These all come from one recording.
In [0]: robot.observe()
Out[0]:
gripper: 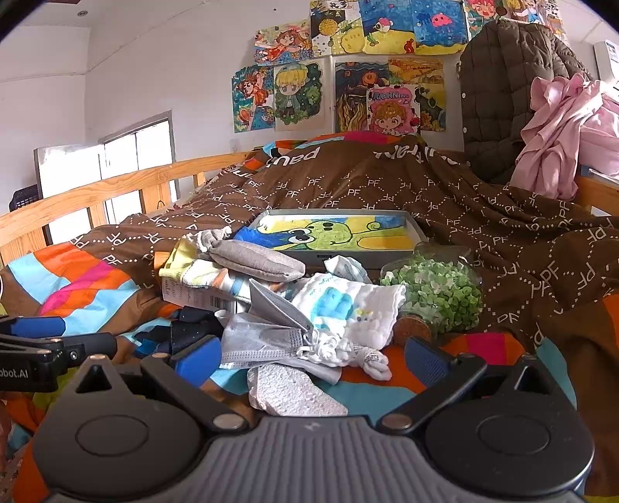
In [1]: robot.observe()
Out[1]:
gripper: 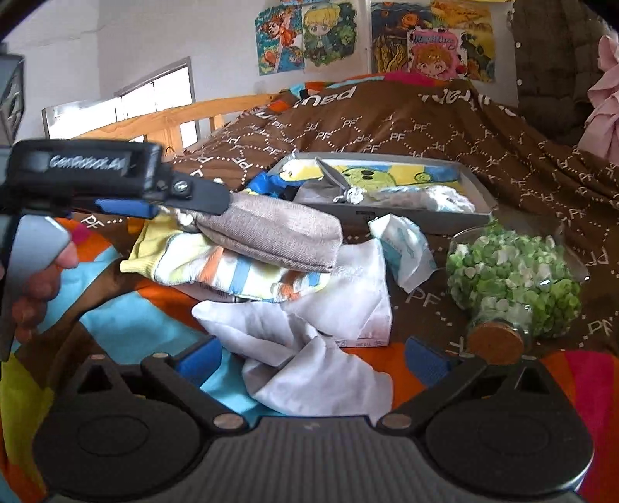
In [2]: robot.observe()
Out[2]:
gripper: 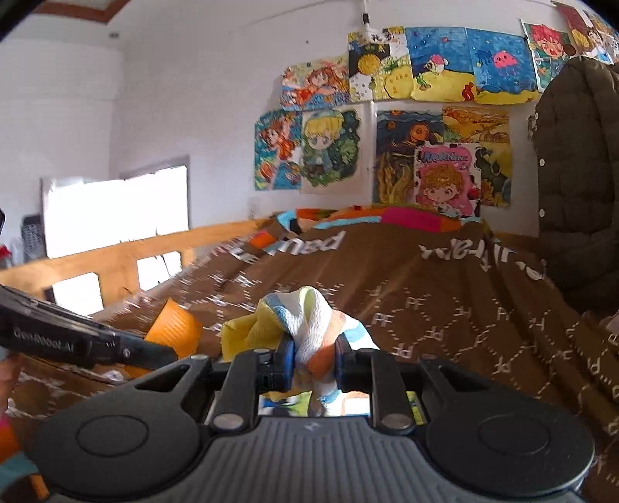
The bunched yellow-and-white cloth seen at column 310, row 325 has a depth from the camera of 119mm.
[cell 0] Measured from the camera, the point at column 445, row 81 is 993mm away.
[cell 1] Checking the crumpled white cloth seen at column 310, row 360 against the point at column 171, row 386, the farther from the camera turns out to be the crumpled white cloth seen at column 310, row 360.
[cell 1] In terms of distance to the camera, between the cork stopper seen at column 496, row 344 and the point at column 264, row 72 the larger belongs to the point at column 264, row 72.
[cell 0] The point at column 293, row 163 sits 912mm from the camera.
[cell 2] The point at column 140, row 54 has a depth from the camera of 1516mm.
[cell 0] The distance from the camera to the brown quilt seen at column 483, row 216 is 523mm.
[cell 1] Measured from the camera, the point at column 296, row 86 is 968mm away.
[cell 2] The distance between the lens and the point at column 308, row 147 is 1109mm.
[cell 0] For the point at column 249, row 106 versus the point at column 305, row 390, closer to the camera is the point at column 305, row 390.
